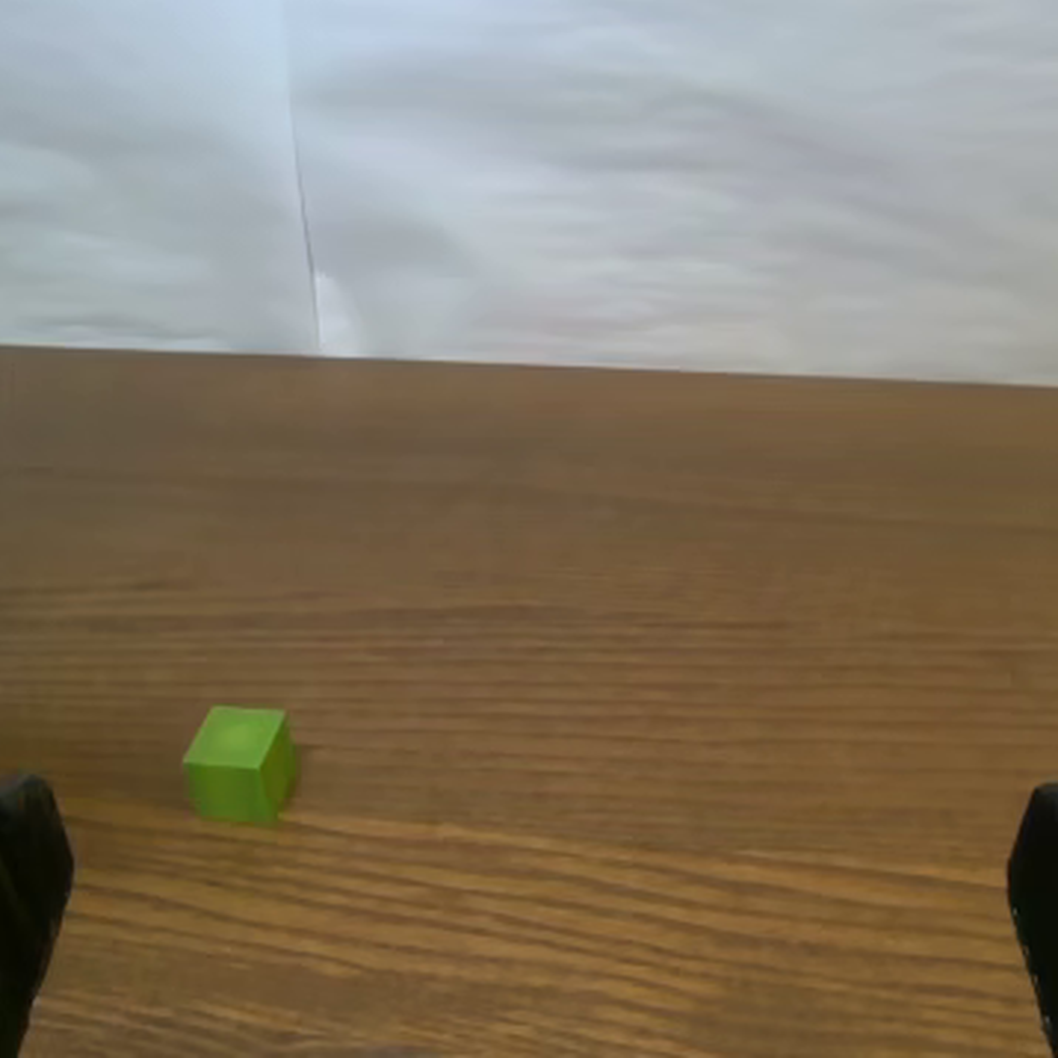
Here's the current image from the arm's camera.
1. Is the green cube at (237, 760)'s width under 0.02m? Reply YES or NO.
NO.
2. distance camera the green cube at (237, 760)
[m] Use a full sentence.
The distance between the camera and the green cube at (237, 760) comes out to 0.304m.
